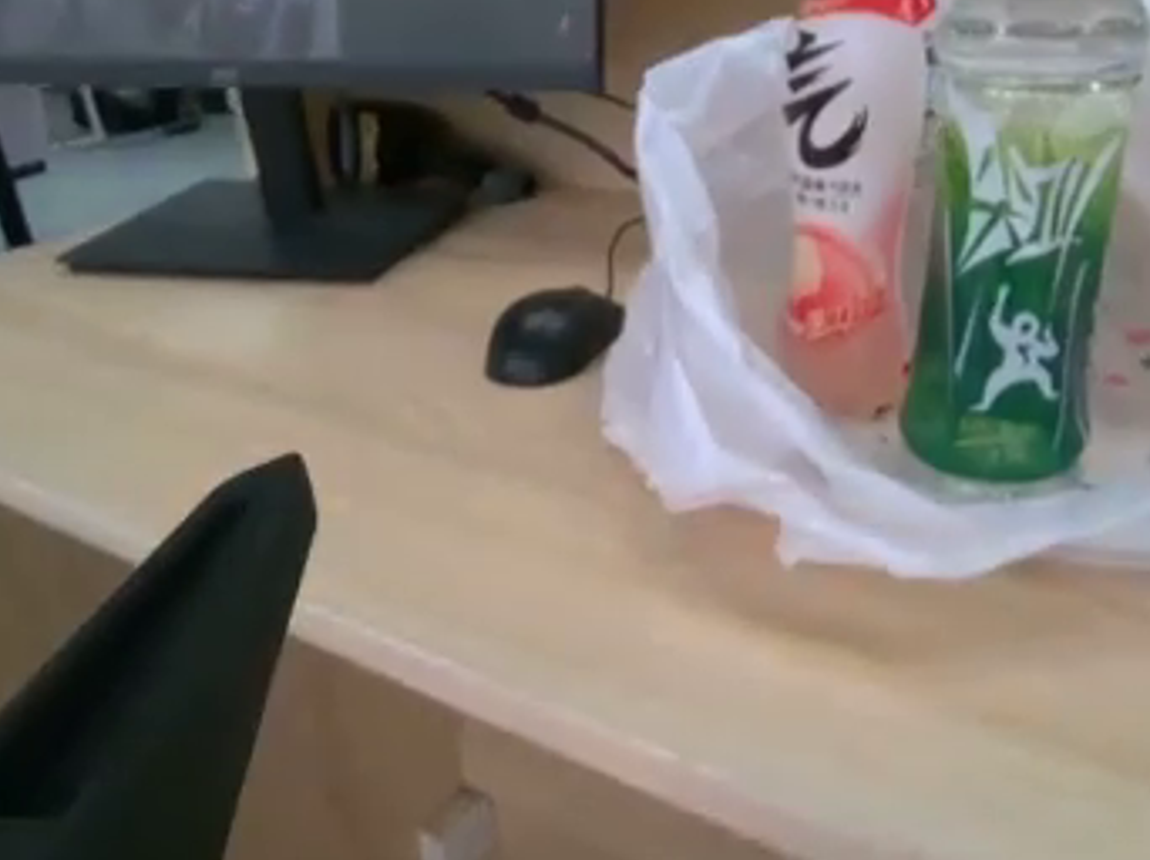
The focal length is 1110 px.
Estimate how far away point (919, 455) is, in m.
0.42
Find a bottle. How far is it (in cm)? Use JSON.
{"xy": [1044, 31], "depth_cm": 32.4}
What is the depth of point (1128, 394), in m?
0.51
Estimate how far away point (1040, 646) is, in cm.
36.5
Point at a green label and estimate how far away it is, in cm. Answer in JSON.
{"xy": [1027, 189], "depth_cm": 34.5}
